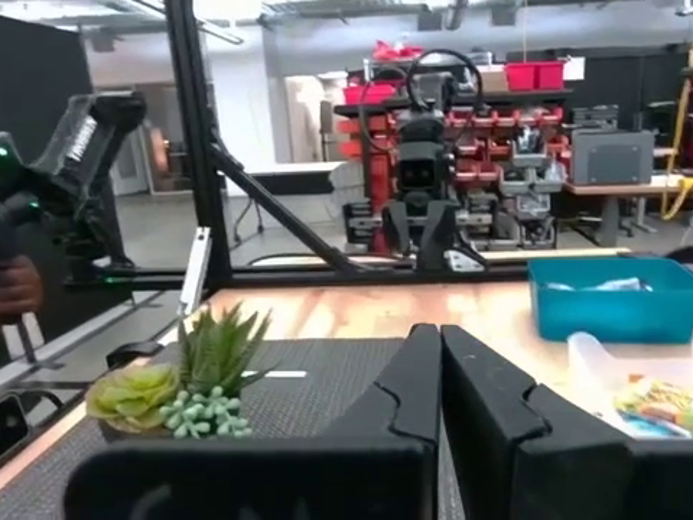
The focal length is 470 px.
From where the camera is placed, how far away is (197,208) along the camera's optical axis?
2.550ft

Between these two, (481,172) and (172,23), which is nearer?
(172,23)

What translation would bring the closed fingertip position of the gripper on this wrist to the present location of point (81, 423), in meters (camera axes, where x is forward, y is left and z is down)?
(0.337, 0.259, 0.129)

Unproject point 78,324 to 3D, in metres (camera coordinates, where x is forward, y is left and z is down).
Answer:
(2.867, 1.542, 0.373)

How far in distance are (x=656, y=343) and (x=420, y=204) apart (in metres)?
0.308

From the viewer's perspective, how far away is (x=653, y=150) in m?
2.044

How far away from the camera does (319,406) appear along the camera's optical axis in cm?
43.8

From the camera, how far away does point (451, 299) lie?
677mm

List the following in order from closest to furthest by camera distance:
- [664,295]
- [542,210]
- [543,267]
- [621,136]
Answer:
[664,295]
[543,267]
[621,136]
[542,210]

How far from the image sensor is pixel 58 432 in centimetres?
43.5

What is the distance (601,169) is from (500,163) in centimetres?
47.6

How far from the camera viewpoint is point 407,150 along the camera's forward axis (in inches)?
21.38

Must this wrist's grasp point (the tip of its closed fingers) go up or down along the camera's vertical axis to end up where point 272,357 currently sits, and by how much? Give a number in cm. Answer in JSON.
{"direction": "down", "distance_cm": 9.2}

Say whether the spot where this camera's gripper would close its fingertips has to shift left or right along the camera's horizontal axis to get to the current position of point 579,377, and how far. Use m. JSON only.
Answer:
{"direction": "right", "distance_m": 0.146}

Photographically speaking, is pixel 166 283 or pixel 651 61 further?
pixel 651 61

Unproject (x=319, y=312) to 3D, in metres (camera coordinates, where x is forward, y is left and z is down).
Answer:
(0.668, 0.036, 0.074)

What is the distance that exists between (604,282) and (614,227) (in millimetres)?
2265

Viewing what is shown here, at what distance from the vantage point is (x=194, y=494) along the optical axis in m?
0.036

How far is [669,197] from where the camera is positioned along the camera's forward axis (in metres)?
2.154

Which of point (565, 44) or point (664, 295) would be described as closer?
point (664, 295)

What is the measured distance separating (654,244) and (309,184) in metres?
2.853

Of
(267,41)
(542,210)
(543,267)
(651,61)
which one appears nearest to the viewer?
(543,267)

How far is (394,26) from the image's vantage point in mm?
3999

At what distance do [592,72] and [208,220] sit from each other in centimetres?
360.2

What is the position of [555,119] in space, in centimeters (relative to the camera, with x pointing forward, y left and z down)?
(211.5, -98.4, -66.5)

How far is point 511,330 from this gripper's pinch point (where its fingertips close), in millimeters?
492

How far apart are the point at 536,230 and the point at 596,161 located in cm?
44.2
